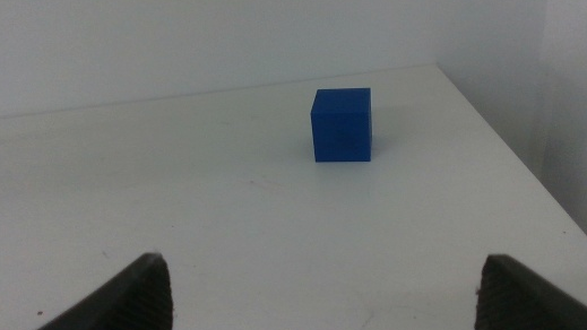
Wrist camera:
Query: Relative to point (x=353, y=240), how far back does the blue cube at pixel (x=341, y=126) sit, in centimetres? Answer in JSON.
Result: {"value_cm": 7.0}
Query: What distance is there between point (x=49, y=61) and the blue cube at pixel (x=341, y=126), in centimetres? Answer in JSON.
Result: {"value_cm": 38.3}
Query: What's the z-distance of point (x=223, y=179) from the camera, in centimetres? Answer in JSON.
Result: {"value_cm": 45.3}
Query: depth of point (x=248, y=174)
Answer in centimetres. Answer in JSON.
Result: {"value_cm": 45.6}
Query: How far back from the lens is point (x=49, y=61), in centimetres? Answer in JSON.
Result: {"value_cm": 60.5}
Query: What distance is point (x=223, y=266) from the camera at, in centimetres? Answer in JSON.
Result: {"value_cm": 35.3}
